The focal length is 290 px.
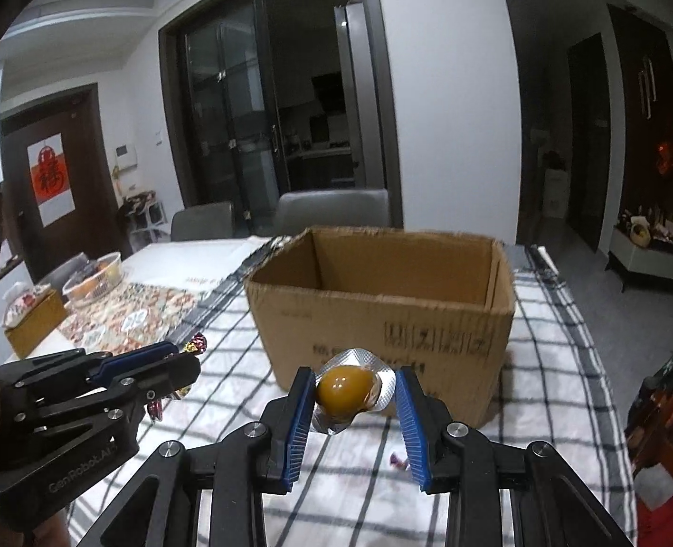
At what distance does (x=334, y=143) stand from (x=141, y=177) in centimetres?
245.2

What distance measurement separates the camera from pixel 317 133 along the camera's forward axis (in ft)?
11.76

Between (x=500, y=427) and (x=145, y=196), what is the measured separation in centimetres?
252.3

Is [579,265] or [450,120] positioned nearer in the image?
[450,120]

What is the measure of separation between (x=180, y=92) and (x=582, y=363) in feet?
8.07

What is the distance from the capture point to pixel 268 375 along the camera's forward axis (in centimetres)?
36.0

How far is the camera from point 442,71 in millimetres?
1029

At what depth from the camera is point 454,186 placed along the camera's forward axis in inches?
50.55

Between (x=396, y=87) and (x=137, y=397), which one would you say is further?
(x=396, y=87)

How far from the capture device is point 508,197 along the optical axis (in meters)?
1.20

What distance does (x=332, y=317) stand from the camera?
0.23 metres

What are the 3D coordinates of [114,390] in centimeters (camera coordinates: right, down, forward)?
(-10.0, 4.9, 9.4)

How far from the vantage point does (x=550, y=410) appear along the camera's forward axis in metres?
0.23

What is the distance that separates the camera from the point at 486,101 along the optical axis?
102.5 centimetres

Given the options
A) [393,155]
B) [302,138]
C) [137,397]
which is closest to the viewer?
[137,397]

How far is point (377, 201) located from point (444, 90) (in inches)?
31.62

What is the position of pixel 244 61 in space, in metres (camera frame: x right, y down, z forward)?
(-0.585, -1.314, 1.394)

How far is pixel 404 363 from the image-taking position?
226mm

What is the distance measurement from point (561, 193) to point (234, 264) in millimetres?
3441

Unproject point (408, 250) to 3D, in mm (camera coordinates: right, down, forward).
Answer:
(84, -27, 334)

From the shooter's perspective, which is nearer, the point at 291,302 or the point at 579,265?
the point at 291,302

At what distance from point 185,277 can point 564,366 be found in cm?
82.7

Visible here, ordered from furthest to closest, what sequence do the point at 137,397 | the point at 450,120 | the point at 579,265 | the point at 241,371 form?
1. the point at 579,265
2. the point at 450,120
3. the point at 241,371
4. the point at 137,397
